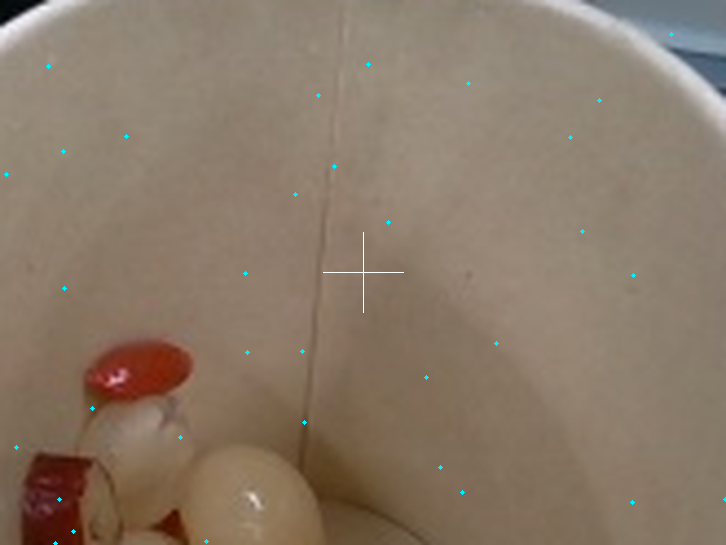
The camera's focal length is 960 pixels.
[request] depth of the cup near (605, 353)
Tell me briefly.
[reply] It's 0.11 meters away.
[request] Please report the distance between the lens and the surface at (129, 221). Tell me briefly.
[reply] The depth is 0.13 meters.
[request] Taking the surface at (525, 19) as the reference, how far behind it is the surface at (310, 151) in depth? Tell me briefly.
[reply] 0.03 meters, approximately.
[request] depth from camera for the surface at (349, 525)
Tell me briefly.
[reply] I'd estimate 0.17 meters.
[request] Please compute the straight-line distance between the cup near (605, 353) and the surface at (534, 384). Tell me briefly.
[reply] approx 0.02 meters
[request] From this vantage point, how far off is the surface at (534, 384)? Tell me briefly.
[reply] The camera is 0.13 meters from the surface at (534, 384).
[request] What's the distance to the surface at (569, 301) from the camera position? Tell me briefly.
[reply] That's 0.12 meters.
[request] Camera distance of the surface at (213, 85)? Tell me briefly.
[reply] That's 0.12 meters.
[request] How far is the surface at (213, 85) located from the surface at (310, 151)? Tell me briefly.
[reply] Roughly 0.02 meters.
